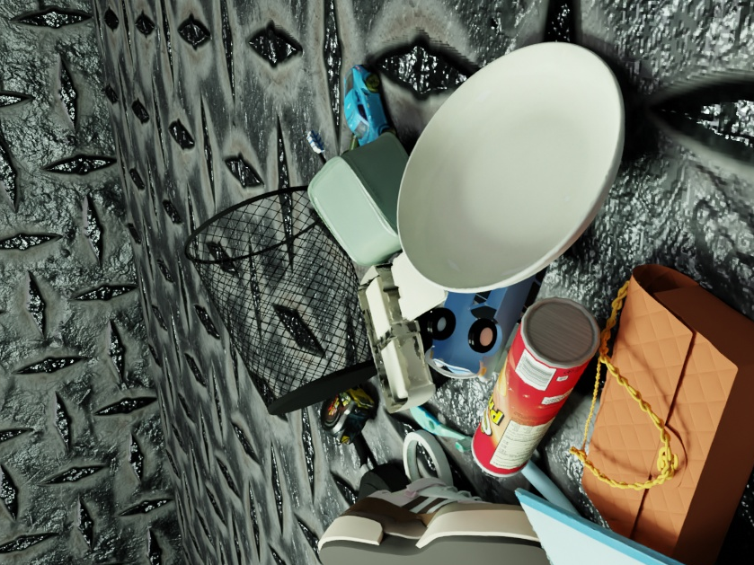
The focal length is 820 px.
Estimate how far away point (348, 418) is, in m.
1.00
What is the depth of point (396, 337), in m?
0.78
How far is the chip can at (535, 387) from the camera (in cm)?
60.6
